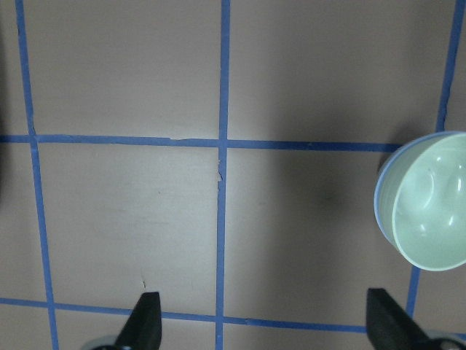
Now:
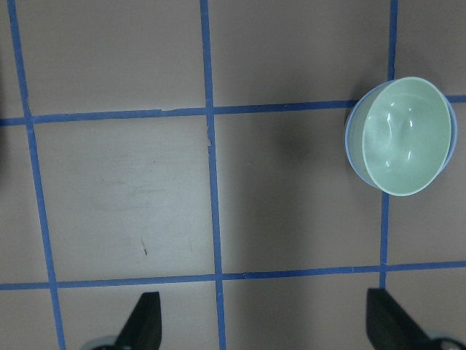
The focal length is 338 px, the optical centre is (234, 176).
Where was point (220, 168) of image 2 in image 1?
[229, 207]
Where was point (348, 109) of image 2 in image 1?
[384, 154]
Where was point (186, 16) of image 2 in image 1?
[204, 36]
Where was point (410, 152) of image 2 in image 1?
[453, 212]
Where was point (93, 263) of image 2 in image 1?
[91, 289]
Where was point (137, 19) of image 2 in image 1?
[149, 37]
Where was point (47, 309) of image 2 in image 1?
[45, 328]
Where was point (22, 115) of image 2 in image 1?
[26, 133]
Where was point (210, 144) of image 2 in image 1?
[220, 180]
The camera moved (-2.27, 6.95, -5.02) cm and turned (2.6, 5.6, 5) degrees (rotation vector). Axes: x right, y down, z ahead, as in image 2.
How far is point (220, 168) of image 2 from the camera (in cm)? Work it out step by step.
Match in image 1: (229, 207)
Lens distortion: small
Corrected for the turn = (229, 207) rotated by (-2.6, -5.6, -5) degrees = (199, 225)
Shift in y = 225 - 168 = 57 px
Pixels from centre = 225 - 176 = 49 px
Depth = (focal length * move down - pixels from centre * move ahead) / shift = (338 * 6.95 - 49 * (-5.02)) / 57 = (2349.1 - (-245.98)) / 57 = 2595.08 / 57 = 45.5 cm
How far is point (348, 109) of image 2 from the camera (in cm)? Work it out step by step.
Match in image 1: (384, 154)
Lens distortion: small
Corrected for the turn = (384, 154) rotated by (-2.6, -5.6, -5) degrees = (344, 159)
Shift in y = 159 - 109 = 50 px
Pixels from centre = 159 - 176 = -17 px
Depth = (focal length * move down - pixels from centre * move ahead) / shift = (338 * 6.95 - (-17) * (-5.02)) / 50 = (2349.1 - 85.34) / 50 = 2263.76 / 50 = 45.3 cm
